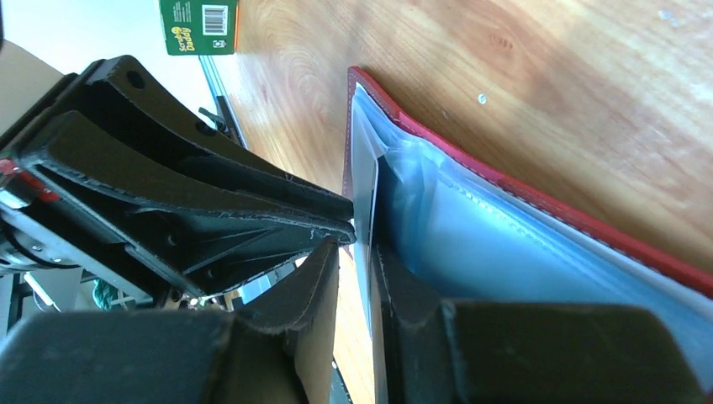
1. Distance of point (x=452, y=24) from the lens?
Roughly 0.108 meters
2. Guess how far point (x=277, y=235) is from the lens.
Roughly 0.168 meters
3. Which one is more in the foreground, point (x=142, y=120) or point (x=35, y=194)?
Point (x=35, y=194)
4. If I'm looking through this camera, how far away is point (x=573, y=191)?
Roughly 0.085 meters
